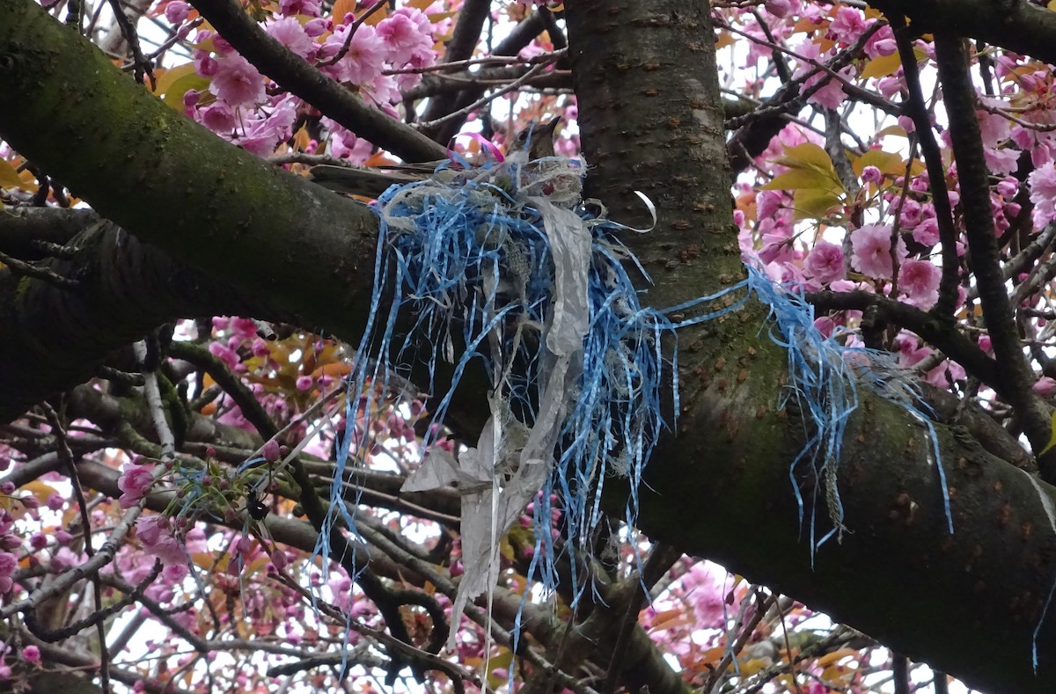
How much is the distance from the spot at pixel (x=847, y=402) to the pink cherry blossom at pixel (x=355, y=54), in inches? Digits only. 18.8
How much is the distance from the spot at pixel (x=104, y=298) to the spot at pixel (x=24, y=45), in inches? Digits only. 7.5
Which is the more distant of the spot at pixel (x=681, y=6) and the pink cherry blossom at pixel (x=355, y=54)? pink cherry blossom at pixel (x=355, y=54)
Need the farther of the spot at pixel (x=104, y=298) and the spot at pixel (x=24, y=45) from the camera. spot at pixel (x=104, y=298)
